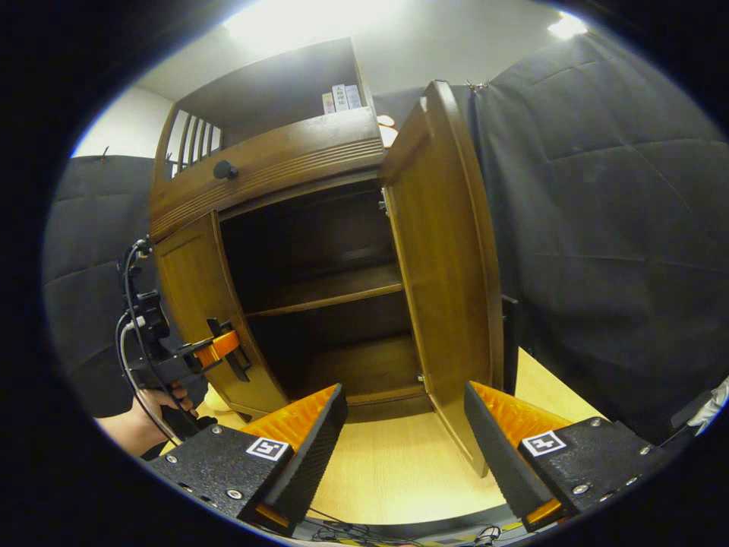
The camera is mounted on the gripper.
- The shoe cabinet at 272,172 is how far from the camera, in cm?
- Roughly 37.4 cm.
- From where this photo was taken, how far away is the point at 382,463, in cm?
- Around 36.8 cm.
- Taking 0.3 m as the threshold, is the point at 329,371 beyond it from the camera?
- Yep
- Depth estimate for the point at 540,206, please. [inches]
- Roughly 26.0 in from the viewpoint.
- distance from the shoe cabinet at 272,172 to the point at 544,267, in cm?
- I get 88.1 cm.
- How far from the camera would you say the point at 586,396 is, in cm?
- Roughly 47.5 cm from the viewpoint.
